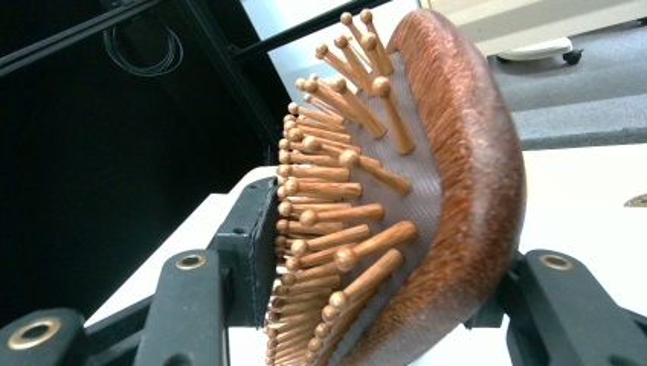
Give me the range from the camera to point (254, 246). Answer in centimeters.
about 8.0 centimetres

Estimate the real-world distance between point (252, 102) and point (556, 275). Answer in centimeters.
about 142.2 centimetres

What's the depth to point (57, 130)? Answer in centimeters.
about 104.6 centimetres

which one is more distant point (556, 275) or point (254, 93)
point (254, 93)

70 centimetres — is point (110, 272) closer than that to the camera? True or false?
false

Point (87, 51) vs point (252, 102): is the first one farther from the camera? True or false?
false

